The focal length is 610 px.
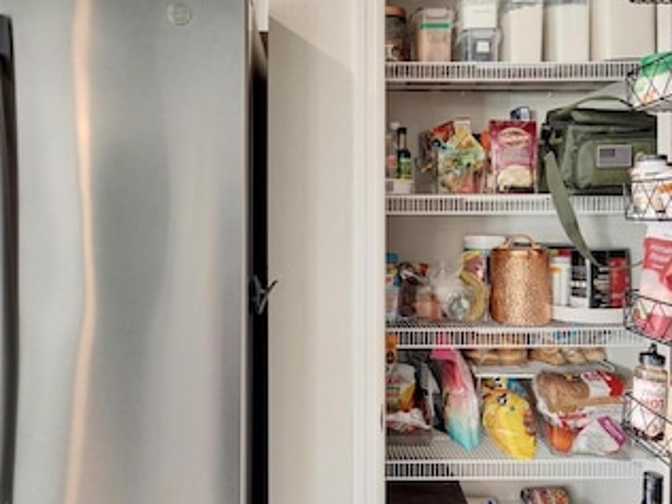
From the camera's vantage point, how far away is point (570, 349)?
63.2 inches

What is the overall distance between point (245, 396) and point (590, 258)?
853mm

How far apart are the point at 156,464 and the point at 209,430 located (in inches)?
3.7

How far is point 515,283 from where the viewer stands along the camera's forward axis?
4.75 feet

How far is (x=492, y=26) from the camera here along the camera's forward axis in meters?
1.39

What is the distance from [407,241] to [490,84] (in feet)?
1.51

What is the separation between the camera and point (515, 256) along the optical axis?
4.75 ft

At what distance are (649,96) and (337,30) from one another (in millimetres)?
586

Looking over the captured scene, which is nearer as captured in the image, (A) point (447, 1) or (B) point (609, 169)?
(B) point (609, 169)

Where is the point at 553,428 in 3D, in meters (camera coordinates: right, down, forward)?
(0.50, 0.40, 1.46)

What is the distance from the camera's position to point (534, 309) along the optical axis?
56.9 inches

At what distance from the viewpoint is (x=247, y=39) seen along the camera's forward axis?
94 centimetres

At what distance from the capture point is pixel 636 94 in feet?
3.68

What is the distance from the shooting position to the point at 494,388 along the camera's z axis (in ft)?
4.93

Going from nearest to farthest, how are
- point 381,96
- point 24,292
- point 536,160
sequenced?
1. point 24,292
2. point 381,96
3. point 536,160

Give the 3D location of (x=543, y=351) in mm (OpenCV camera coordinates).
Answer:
(527, 250, 1611)

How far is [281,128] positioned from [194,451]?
62 centimetres

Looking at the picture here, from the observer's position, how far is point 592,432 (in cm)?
143

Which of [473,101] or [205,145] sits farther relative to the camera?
[473,101]

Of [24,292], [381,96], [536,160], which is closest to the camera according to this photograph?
[24,292]

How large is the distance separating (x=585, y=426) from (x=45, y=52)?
4.40 feet

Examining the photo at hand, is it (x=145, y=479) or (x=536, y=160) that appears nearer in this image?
(x=145, y=479)

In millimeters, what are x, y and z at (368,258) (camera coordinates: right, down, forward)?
(63, 9, 1221)
